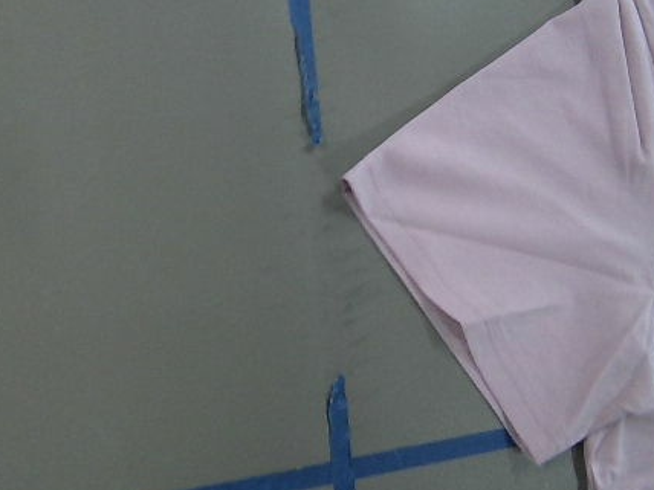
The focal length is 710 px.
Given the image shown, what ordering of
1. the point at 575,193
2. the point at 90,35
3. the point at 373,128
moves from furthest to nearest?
the point at 575,193, the point at 373,128, the point at 90,35

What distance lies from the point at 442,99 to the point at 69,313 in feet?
0.638

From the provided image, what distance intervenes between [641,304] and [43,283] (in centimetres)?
28.5

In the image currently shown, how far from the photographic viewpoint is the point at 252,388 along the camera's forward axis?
0.317 meters

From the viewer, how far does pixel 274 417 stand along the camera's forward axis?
0.319 m

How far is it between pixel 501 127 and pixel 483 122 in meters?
0.010

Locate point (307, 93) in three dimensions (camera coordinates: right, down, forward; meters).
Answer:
(-0.009, -0.070, 0.324)

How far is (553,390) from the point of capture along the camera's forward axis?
1.150ft

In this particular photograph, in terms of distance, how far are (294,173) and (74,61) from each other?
0.347 ft

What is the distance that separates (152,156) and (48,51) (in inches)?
2.42

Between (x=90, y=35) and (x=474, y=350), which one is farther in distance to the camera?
(x=474, y=350)

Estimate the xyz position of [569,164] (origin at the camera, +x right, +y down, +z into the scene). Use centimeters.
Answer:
(12.2, -4.1, 35.6)

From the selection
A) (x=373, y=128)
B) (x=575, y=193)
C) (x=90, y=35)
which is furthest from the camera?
(x=575, y=193)

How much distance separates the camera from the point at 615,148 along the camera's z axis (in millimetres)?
362

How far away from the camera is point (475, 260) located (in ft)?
1.122

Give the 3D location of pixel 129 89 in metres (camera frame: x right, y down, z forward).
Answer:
(-0.086, -0.068, 0.306)

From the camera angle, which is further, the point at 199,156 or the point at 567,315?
the point at 567,315

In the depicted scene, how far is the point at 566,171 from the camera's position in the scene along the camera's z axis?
0.355 m

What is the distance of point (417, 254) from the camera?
1.097 feet

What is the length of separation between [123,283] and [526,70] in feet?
0.715

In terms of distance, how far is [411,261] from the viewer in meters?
0.334

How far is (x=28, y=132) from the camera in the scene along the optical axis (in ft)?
0.973

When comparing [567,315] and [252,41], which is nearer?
[252,41]
